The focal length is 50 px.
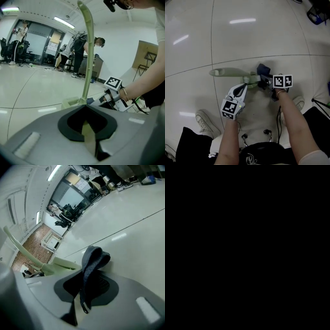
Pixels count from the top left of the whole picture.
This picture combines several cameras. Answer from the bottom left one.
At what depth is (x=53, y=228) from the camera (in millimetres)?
4139

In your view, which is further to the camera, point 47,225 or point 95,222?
point 47,225

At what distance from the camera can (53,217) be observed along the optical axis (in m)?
3.281

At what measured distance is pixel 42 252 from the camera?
10.686 ft

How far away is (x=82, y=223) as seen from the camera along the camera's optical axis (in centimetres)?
68.5

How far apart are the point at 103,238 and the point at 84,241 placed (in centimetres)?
13.8

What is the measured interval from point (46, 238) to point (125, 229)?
101.37 inches

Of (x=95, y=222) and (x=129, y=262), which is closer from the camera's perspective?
(x=129, y=262)

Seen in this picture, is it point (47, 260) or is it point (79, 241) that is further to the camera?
point (47, 260)

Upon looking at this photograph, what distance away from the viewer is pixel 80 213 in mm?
2812

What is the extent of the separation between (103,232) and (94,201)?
3253 millimetres

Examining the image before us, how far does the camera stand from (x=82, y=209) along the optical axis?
8.959ft

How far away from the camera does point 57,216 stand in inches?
133.92

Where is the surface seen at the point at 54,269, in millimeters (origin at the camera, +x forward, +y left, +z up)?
(129, 81, -62)

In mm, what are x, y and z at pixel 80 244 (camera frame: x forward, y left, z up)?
(300, 11, 17)

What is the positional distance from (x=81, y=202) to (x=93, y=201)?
71.6 cm

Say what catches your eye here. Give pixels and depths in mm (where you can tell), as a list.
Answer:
- brush (58, 263): 139 mm
- cloth (93, 261)

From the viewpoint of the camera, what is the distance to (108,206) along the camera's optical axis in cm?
30.0
